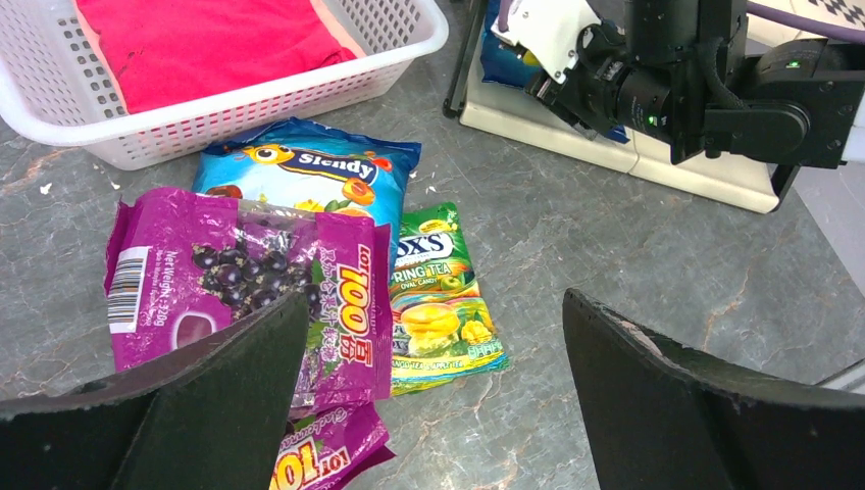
Input: Someone sharing the camera's viewpoint is told to glance toward the magenta-purple candy bag located at [208, 254]. With 12 o'clock straight ahead, should they glance nearer 3 o'clock or 9 o'clock?
A: 9 o'clock
B: 3 o'clock
Output: A: 9 o'clock
Input: From the point of view of a person staring straight into this camera, is the magenta-purple candy bag located at [208, 254] toward their right or left?
A: right
B: left
Output: A: right
